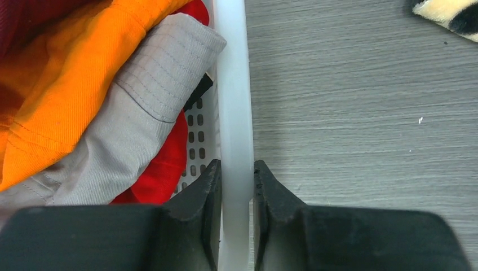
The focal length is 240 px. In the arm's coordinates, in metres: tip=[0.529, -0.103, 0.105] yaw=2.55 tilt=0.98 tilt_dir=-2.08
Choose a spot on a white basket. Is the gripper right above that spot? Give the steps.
White basket: pixel (220, 114)
Going straight down, the gripper lands at: (234, 166)
Gap right in the image ≈ -0.005 m
Gap up in the image ≈ 0.028 m
Image right, in the arm's axes = (cos(yaw), sin(yaw)) = (cos(2.55), sin(2.55)) = (-0.830, 0.558)
Image up, in the arm's axes = (-sin(yaw), cos(yaw)) = (-0.558, -0.830)
Move = gap right * image right + gap up * image up = -0.005 * (-0.830, 0.558) + 0.028 * (-0.558, -0.830) = (-0.011, -0.026) m
New position = tip + move = (0.529, -0.103) + (-0.011, -0.026) = (0.518, -0.129) m
Length of the move = sqrt((-0.011)^2 + (-0.026)^2) = 0.028 m
Lined up (within 0.02 m)? 0.028 >= 0.02, so no
